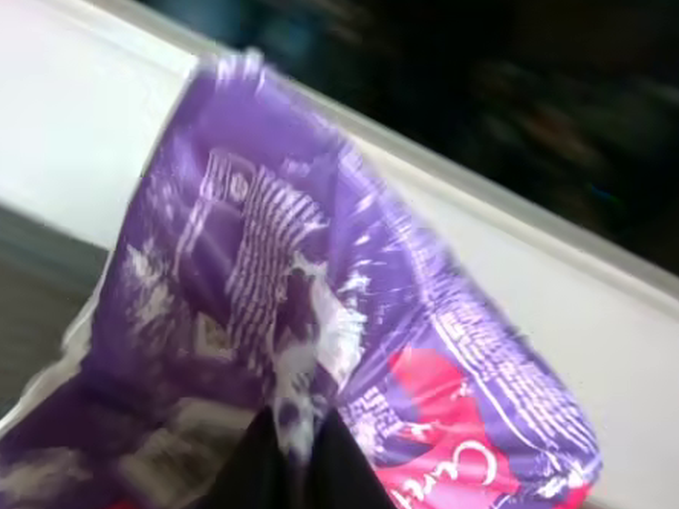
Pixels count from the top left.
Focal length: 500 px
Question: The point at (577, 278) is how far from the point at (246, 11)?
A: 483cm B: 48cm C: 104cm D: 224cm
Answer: B

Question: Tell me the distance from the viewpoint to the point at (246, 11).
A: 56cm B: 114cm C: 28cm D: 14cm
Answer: A

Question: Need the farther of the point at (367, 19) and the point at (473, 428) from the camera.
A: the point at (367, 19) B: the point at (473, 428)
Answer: A

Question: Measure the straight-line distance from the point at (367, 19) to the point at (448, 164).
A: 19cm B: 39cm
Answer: A

